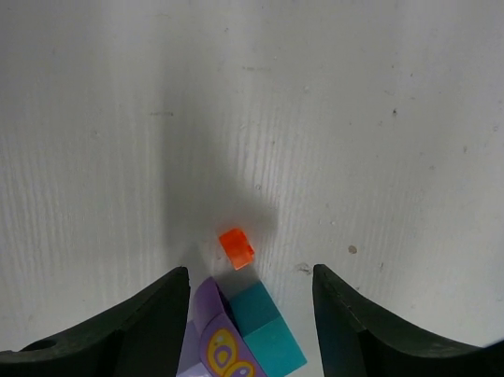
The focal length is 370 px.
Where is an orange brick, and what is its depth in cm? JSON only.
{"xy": [237, 248], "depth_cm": 16.7}
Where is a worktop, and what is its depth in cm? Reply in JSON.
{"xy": [383, 93], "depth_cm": 16.8}
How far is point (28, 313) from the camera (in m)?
0.16
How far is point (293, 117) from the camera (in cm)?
16.0
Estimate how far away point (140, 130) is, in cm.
14.5
